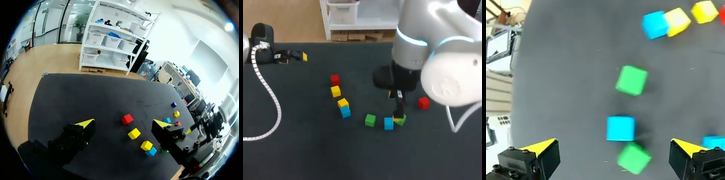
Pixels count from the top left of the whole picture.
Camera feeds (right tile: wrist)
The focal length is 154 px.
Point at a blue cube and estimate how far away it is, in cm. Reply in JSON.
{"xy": [620, 127], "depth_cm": 18.2}
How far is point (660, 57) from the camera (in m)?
0.225
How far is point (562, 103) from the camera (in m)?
0.220
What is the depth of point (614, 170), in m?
0.204
